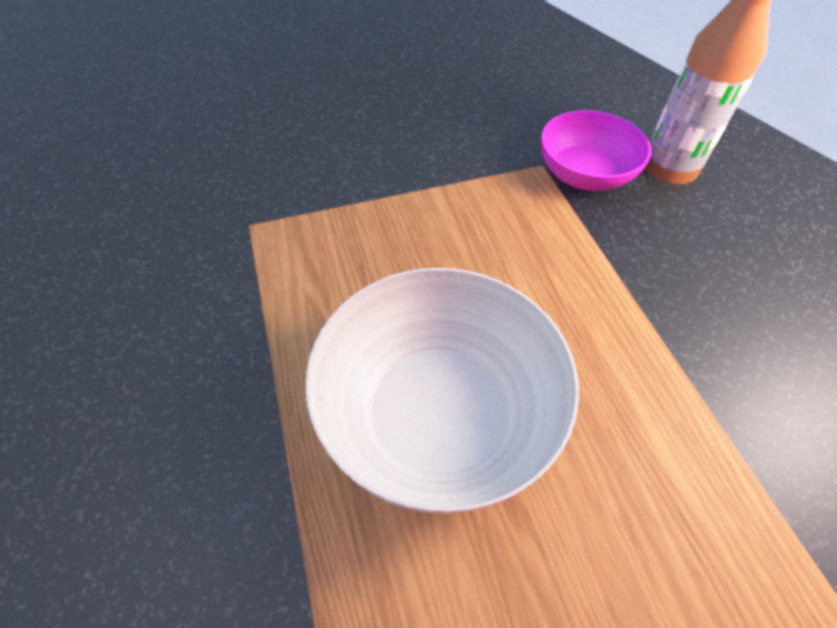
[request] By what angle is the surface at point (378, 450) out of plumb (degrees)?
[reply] 53
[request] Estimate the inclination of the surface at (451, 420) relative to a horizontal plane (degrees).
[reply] 0
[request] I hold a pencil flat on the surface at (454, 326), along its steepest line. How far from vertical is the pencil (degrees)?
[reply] 47
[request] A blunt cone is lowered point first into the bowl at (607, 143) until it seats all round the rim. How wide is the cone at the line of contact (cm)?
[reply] 10
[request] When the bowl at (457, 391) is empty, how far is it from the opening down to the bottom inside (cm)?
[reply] 5
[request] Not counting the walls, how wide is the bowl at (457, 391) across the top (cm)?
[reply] 17
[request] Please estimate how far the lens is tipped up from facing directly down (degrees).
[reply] 35
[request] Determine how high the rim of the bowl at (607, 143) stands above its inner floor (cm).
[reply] 3
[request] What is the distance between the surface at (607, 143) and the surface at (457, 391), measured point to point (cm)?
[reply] 34
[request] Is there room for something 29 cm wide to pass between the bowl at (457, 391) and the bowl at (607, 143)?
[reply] nope
